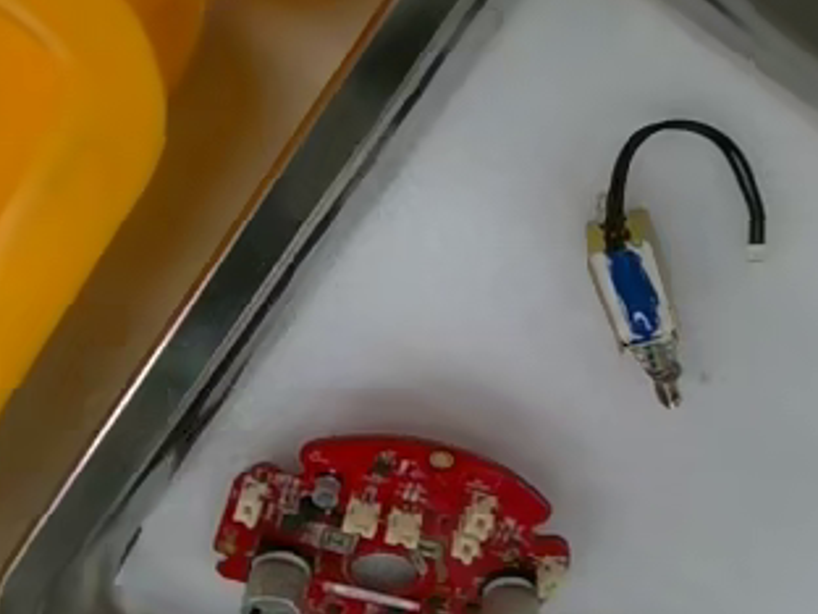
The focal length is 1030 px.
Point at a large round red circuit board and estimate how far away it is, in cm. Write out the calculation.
Pixel: (376, 541)
Edges: (216, 541), (564, 541)
Size in the image = 564 - 216 = 348 px
True size ≈ 9.2 cm
Depth = focal length * true size / size in the image = 1030 * 9.2 / 348 = 27.2 cm
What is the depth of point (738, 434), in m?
0.277
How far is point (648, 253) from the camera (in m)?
0.232
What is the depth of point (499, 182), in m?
0.237
